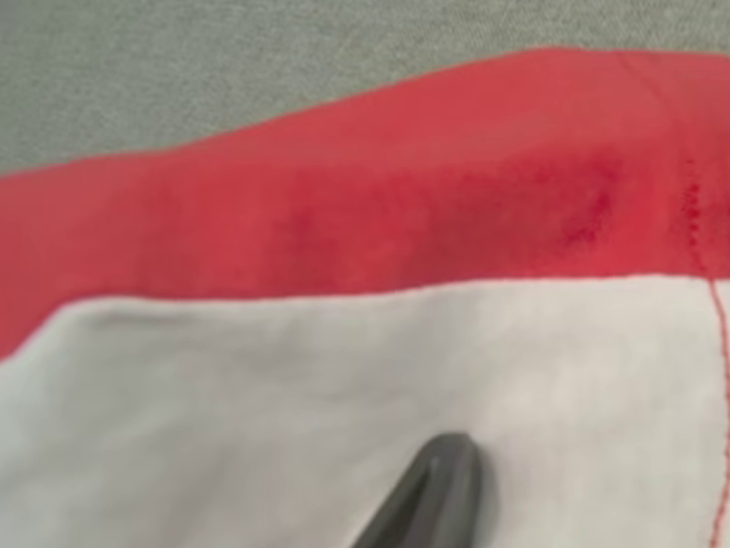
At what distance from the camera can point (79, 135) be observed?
242mm

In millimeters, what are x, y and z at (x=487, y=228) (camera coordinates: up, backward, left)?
(6, -112, -16)

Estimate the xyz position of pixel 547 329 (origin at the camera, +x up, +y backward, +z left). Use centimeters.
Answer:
(-0.7, -10.6, -2.3)

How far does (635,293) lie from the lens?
4.06 inches

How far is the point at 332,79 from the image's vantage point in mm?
194

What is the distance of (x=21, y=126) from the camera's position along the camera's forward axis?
26.2 cm

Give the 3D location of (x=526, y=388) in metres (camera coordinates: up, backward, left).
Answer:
(-0.015, -0.107, -0.020)

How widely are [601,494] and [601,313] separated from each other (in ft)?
0.076

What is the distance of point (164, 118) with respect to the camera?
0.729 ft

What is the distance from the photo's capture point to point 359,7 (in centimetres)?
20.4

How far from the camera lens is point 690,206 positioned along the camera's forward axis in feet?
0.343

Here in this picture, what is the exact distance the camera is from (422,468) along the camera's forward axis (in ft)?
0.328

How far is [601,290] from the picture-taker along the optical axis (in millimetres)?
105
